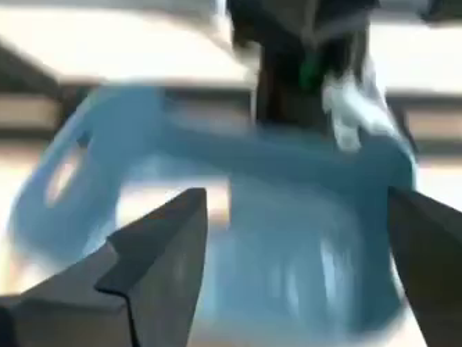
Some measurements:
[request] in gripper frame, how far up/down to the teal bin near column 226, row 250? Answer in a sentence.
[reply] The up/down move of the end effector in its own frame that lines it up with the teal bin near column 226, row 250 is 0.121 m down.
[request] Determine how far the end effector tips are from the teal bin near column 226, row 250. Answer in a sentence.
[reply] The distance separating the teal bin near column 226, row 250 from the fingertips is 0.193 m.
